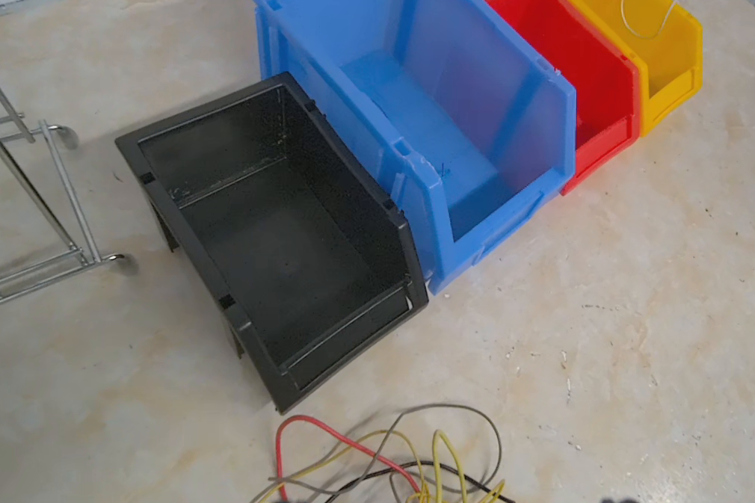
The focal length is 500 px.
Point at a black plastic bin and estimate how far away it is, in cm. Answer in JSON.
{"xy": [291, 232], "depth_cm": 37.6}
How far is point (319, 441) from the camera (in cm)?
32.1
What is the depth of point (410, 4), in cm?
43.1
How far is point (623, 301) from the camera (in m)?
0.428
